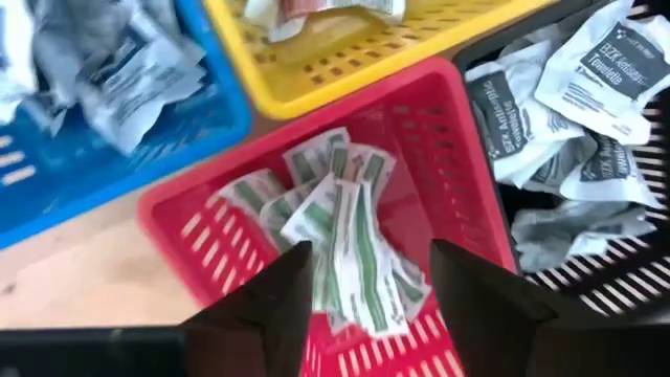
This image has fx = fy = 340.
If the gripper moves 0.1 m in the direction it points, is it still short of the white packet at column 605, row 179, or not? no
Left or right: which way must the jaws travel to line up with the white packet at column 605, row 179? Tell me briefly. Right for the white packet at column 605, row 179.
